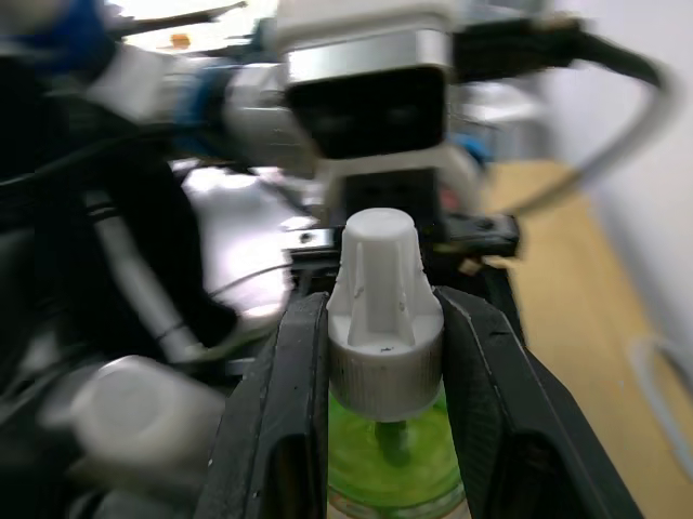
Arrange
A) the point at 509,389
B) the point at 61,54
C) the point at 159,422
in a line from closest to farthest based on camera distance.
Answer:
the point at 509,389, the point at 61,54, the point at 159,422

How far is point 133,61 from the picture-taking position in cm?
26.2

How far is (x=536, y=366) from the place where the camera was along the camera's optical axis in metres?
0.068

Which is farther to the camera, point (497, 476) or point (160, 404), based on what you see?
point (160, 404)

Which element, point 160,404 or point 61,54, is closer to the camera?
point 61,54

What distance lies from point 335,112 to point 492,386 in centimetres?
8.5

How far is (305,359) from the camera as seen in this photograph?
70mm

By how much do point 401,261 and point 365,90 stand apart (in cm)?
5.0

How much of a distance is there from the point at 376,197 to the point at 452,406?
8.7cm

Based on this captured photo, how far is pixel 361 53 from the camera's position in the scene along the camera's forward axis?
104 millimetres

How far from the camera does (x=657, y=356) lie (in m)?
0.317

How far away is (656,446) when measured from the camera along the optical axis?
0.267 m

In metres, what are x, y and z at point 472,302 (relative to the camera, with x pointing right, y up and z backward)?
(0.025, -0.008, -0.086)

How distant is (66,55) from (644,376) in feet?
1.427

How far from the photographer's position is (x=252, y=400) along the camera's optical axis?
64 millimetres

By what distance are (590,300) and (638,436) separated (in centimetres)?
12.8

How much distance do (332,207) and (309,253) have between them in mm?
20

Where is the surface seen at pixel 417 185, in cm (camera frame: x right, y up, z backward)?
(2.5, 2.7, -15.0)

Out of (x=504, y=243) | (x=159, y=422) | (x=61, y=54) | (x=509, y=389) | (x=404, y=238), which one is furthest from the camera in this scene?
(x=159, y=422)

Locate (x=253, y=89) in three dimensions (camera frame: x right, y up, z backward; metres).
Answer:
(-0.054, 0.100, -0.243)

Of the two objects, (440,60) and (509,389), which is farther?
(440,60)

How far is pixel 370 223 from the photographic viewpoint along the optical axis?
0.294 ft

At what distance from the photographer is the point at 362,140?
135 millimetres
